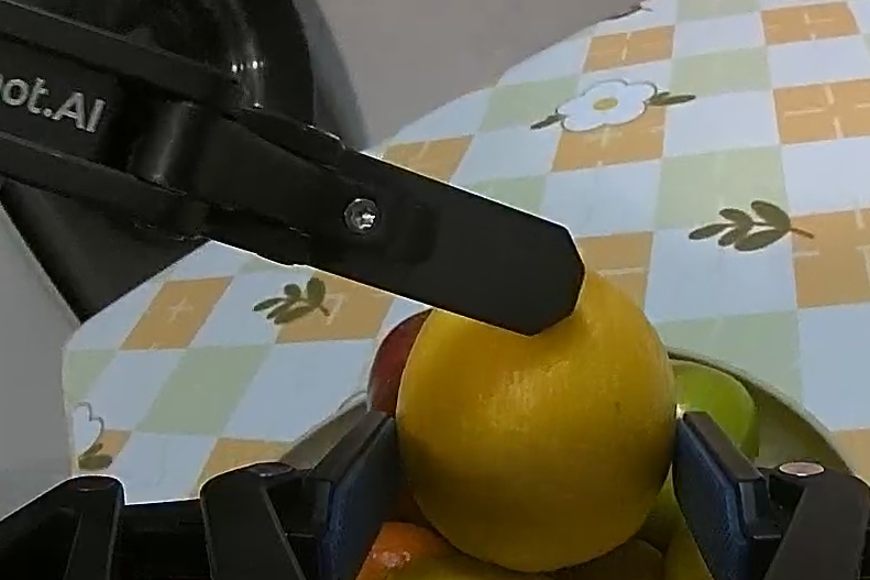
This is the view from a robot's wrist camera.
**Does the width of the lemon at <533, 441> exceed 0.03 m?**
yes

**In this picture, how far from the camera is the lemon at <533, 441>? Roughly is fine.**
12 cm

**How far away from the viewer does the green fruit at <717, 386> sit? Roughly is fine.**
20 cm

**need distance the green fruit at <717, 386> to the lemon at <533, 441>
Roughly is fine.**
9 cm

